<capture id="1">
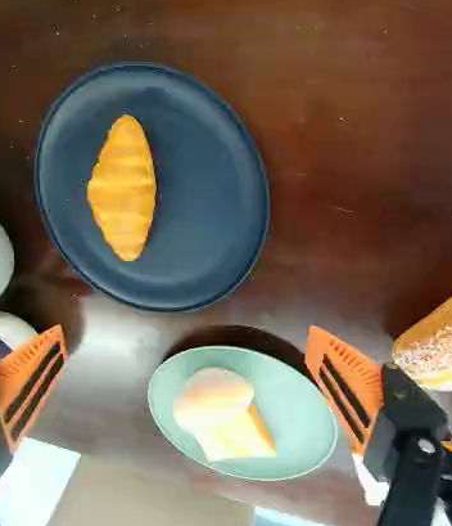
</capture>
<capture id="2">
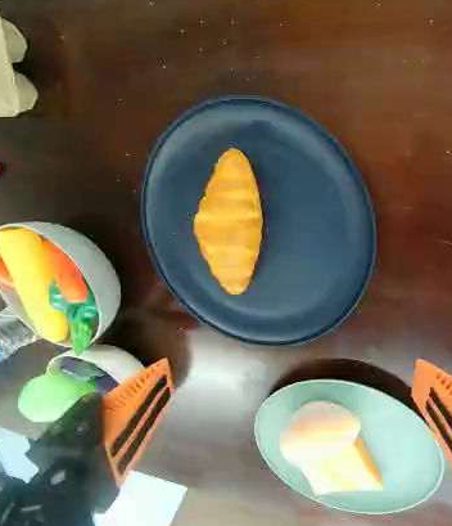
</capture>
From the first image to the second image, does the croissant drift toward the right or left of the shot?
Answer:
right
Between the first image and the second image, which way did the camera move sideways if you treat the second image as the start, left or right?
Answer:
right
